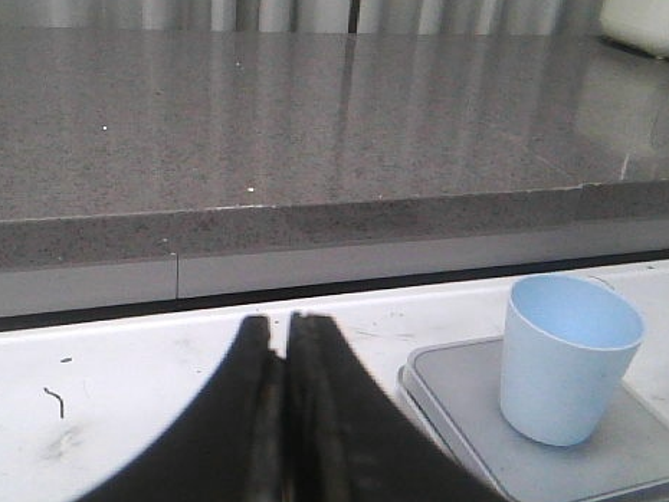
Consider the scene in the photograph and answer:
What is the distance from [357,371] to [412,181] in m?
0.55

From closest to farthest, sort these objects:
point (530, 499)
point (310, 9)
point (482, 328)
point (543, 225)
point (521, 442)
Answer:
point (530, 499), point (521, 442), point (482, 328), point (543, 225), point (310, 9)

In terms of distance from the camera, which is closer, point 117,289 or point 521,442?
point 521,442

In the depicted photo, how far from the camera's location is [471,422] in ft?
1.50

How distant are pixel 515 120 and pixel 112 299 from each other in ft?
1.69

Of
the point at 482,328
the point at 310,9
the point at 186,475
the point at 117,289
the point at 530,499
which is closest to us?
the point at 186,475

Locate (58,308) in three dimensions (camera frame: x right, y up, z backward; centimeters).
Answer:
(-22.1, -4.6, -55.9)

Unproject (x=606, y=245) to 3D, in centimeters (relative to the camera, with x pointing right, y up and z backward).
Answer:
(27.3, 0.7, -73.5)

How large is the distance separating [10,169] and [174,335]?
0.660 feet

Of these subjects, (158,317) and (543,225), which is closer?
(158,317)

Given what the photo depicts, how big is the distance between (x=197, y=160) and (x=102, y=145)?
0.09 m

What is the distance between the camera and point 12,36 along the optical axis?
3.227 feet

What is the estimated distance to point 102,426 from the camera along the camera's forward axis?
472 mm

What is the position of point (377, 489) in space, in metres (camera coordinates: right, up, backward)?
(0.004, -0.023, -0.071)

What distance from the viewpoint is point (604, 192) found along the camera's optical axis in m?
0.68

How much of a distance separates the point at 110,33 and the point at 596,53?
2.668ft

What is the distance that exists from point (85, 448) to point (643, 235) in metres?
0.57

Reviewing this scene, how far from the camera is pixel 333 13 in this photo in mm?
1189

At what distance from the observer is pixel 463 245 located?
668 millimetres

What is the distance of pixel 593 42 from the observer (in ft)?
4.34

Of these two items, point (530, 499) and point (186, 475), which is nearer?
point (186, 475)

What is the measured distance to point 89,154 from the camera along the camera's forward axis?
24.71 inches

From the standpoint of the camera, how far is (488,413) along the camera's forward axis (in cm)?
46.6
